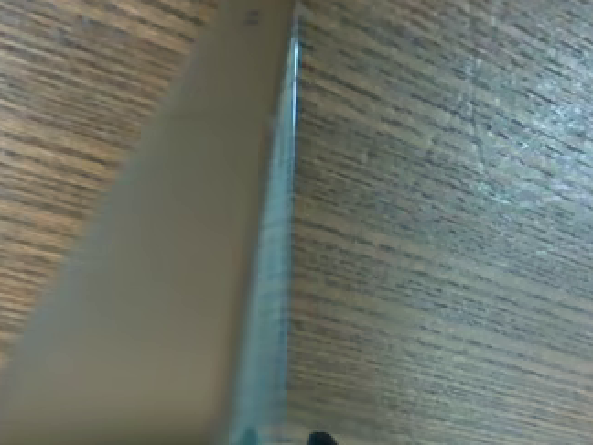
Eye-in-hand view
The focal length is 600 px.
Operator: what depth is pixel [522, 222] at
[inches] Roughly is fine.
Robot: 4 in.
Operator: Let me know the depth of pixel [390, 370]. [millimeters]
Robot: About 113 mm from the camera.
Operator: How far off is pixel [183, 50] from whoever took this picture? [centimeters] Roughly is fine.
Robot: Close to 7 cm.
